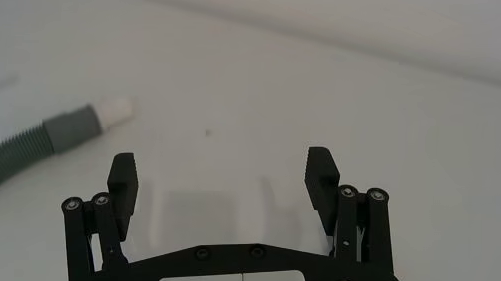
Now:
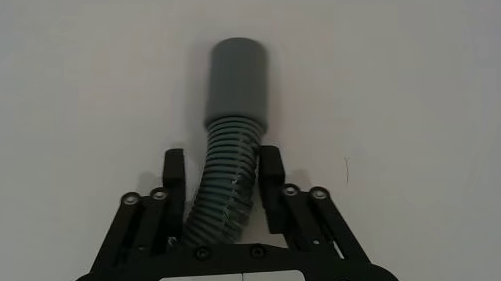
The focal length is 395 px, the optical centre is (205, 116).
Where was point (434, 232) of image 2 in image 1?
out of view
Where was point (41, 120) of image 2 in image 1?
hidden
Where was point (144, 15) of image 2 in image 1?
[259, 187]
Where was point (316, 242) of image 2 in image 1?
on the gripper
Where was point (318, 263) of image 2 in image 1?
on the gripper
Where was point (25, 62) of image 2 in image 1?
[157, 224]
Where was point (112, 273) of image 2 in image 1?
on the gripper
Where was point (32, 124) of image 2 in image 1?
out of view
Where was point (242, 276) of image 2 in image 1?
on the gripper
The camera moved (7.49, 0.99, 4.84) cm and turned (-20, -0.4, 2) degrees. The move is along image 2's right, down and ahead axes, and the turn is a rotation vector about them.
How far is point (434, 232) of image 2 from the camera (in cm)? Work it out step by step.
Match in image 1: out of view, so can't triangulate
Depth ~ 16.6 cm
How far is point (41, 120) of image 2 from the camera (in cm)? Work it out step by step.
Match in image 1: hidden, so can't triangulate
Depth ~ 21.1 cm
